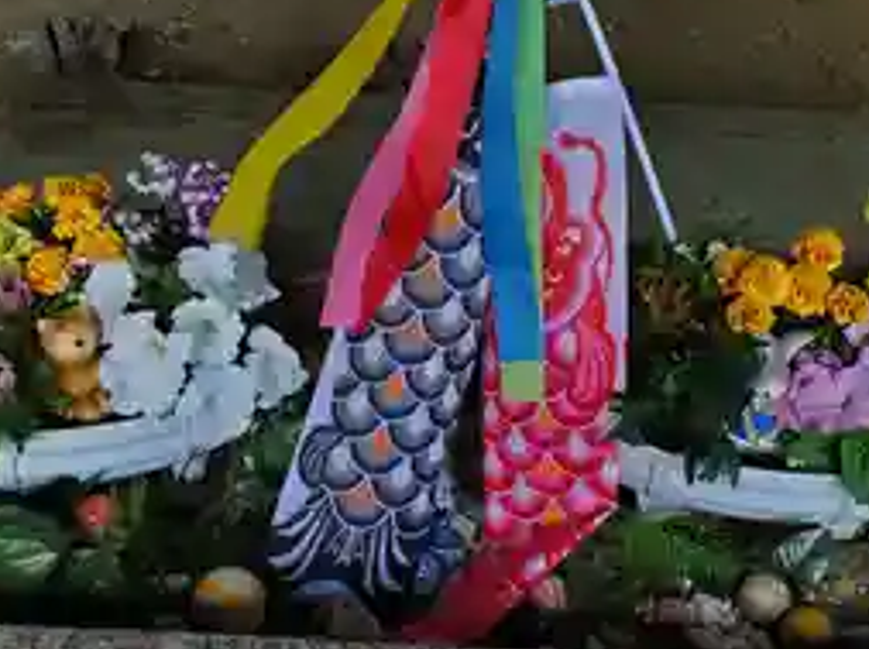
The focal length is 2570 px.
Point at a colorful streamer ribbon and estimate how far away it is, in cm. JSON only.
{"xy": [520, 139], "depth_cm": 167.8}
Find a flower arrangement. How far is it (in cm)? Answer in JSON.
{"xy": [80, 310], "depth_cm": 186.7}
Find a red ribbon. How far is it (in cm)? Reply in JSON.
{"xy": [448, 73], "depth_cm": 169.0}
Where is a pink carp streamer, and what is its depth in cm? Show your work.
Pixel: (578, 379)
Endpoints: (482, 633), (606, 84)
Size in the image = √((606 − 482)² + (633 − 84)²) = 563 px
Actual size ≈ 39.9 cm
Depth = focal length × actual size ÷ size in the image = 2570 × 39.9 ÷ 563 = 182.1 cm
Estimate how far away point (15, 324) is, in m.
1.875
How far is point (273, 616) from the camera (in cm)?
185.0
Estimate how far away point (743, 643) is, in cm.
182.2
